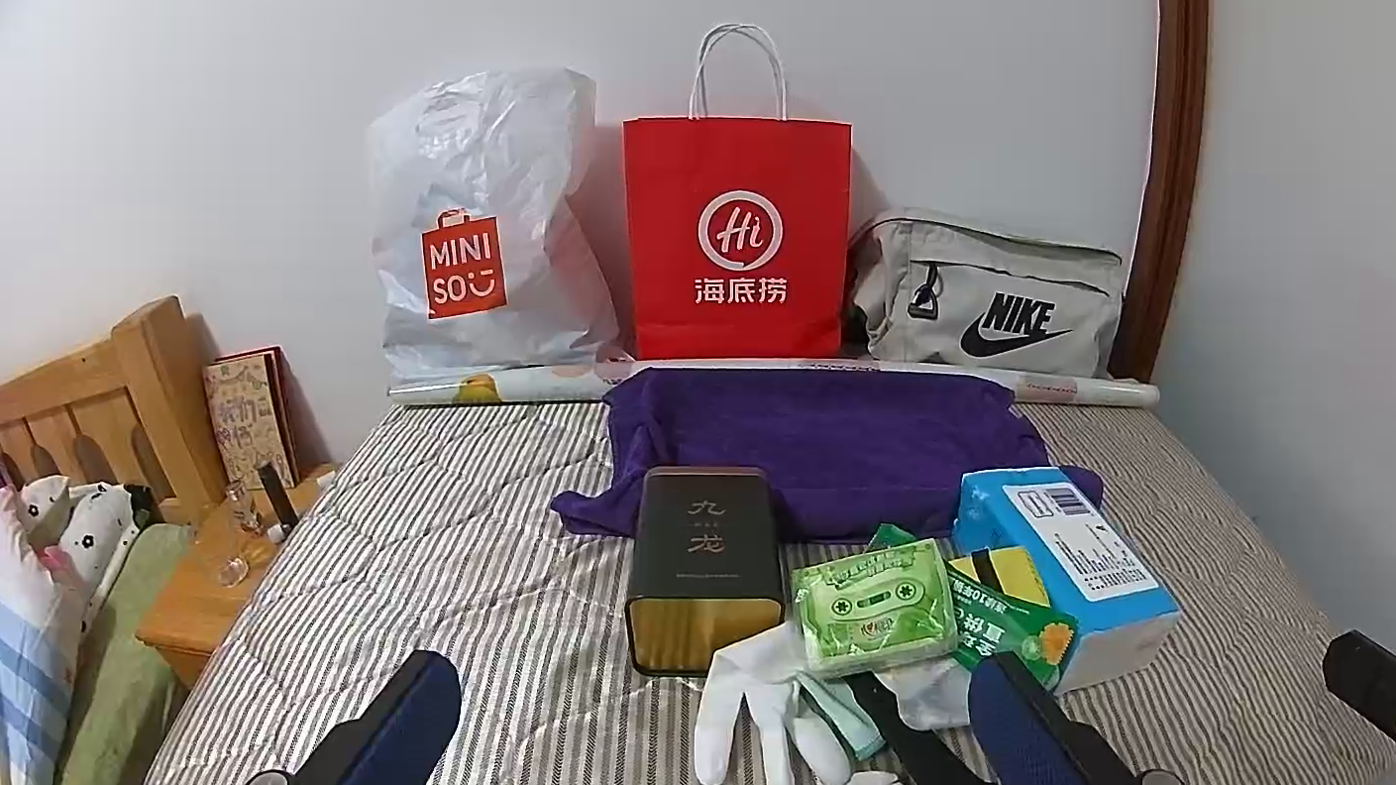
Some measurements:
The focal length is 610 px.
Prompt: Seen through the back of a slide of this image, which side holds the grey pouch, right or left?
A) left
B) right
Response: A

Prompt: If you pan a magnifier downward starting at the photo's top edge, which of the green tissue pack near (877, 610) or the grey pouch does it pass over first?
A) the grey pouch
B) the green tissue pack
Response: A

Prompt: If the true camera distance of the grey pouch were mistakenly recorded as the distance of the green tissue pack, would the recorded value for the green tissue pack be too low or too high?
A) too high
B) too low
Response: A

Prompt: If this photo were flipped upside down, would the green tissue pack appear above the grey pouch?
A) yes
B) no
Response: A

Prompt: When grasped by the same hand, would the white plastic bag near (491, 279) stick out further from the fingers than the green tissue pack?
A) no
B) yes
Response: B

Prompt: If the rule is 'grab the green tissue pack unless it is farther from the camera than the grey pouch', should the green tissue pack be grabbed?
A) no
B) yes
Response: B

